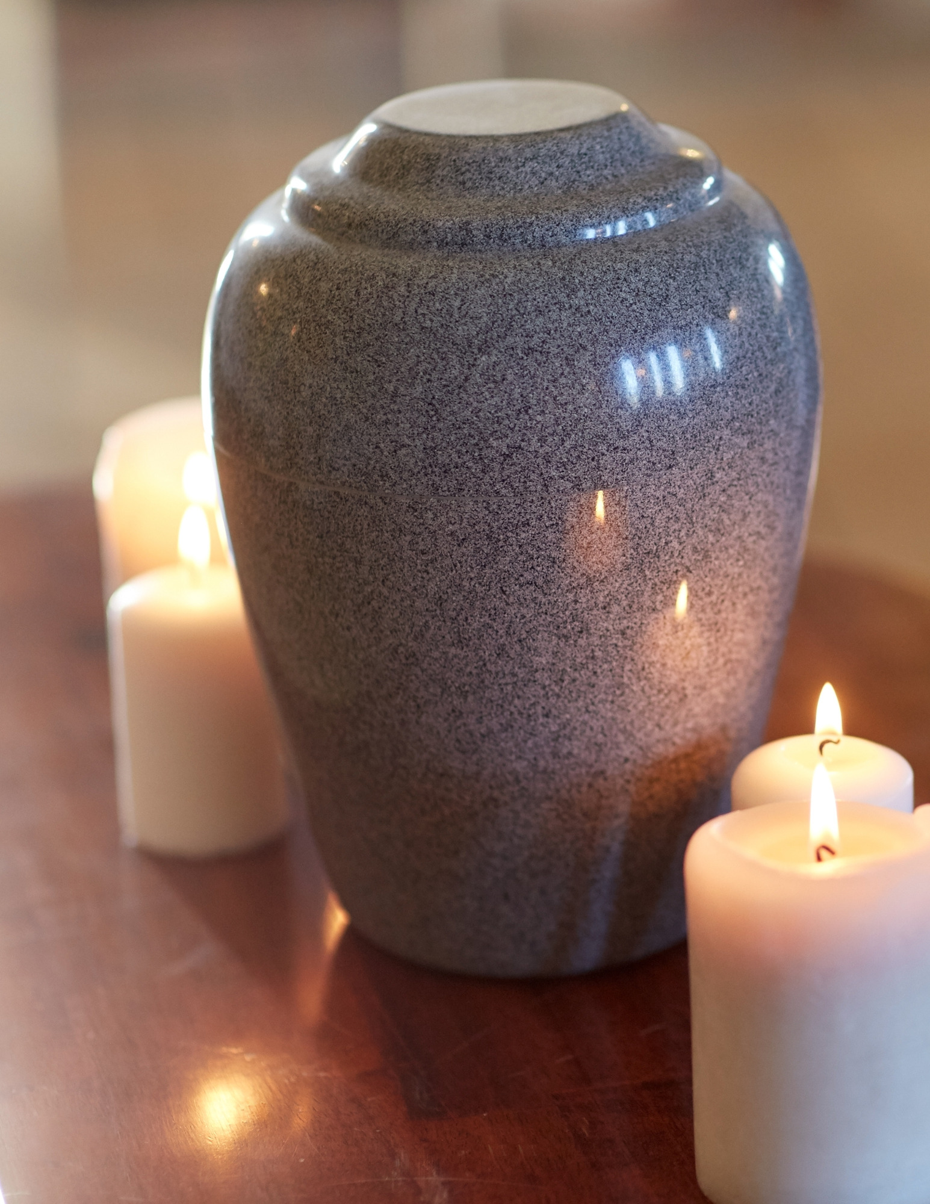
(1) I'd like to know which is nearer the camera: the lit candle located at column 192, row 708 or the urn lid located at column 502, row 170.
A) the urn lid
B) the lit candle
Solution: A)
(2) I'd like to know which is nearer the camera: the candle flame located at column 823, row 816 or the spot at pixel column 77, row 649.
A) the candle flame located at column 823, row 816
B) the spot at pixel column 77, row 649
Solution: A)
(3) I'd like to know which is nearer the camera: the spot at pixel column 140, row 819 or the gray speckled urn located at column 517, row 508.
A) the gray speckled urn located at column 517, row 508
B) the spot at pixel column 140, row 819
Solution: A)
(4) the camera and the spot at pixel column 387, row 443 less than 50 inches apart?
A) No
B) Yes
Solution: B)
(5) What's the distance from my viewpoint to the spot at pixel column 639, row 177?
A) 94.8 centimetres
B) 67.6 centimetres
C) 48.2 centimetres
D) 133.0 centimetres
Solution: B)
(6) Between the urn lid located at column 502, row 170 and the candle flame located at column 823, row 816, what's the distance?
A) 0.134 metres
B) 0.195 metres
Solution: B)
